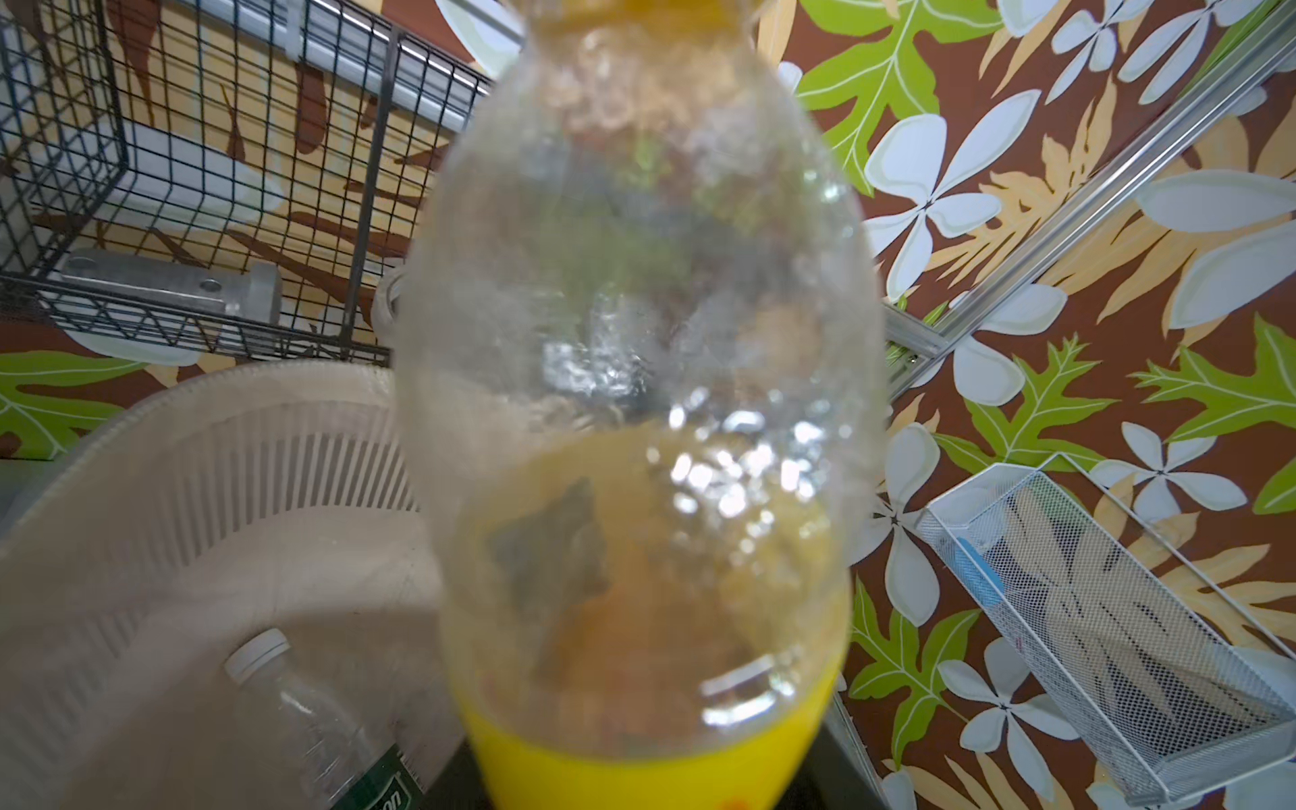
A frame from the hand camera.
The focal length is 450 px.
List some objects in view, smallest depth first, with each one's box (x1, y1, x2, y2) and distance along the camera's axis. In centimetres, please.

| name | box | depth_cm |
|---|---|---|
| metal rod | [176, 0, 489, 132] | 22.3 |
| white plastic basket | [919, 456, 1296, 806] | 43.9 |
| metal rod | [884, 302, 948, 356] | 58.0 |

